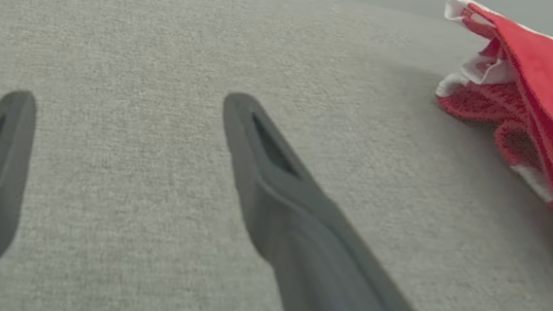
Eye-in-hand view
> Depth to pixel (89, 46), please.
I'd say 222 millimetres.
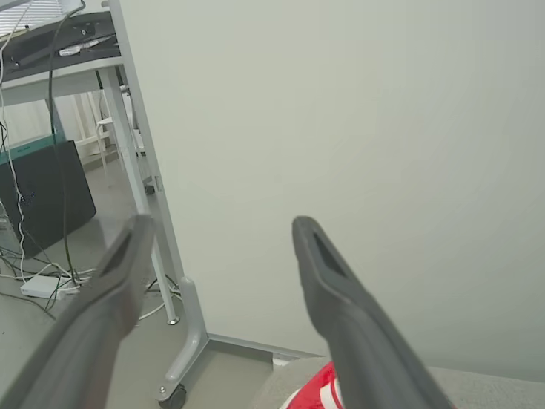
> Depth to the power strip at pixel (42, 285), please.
I'd say 1451 millimetres.
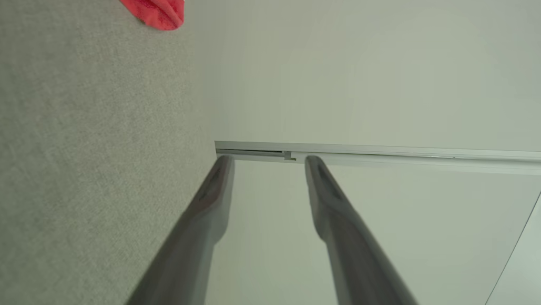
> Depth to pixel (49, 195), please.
I'd say 141 millimetres.
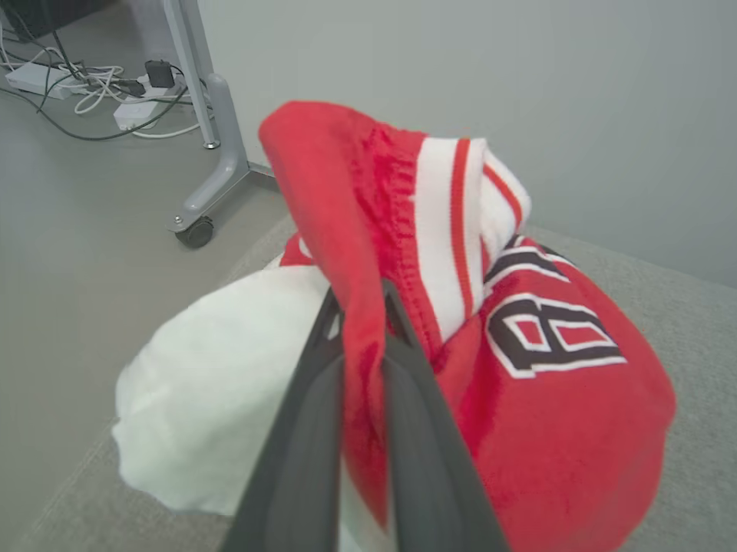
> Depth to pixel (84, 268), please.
I'd say 681 millimetres.
